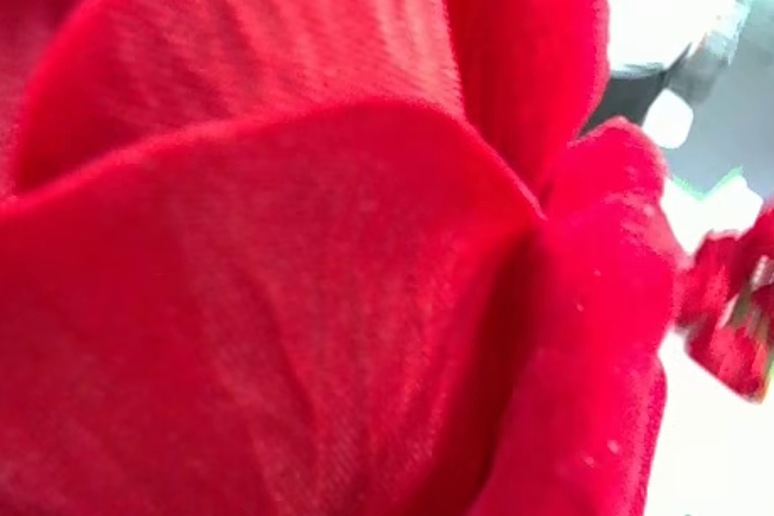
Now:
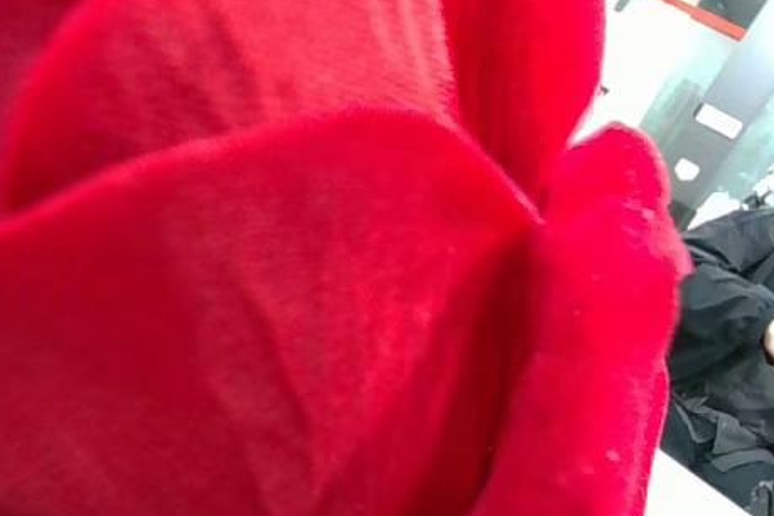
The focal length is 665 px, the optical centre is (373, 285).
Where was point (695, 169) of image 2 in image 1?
out of view
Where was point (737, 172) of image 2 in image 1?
out of view
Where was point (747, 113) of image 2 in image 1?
out of view
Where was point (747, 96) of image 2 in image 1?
out of view
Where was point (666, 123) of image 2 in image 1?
out of view
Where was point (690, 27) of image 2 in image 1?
out of view
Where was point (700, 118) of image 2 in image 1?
out of view
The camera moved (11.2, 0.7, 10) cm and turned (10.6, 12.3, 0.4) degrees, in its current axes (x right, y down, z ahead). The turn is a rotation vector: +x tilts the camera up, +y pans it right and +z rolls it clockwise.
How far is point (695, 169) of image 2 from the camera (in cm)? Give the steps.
In image 1: out of view, so can't triangulate
Depth ≈ 484.4 cm
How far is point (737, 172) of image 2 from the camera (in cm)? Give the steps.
In image 1: out of view, so can't triangulate
Depth ≈ 478.5 cm
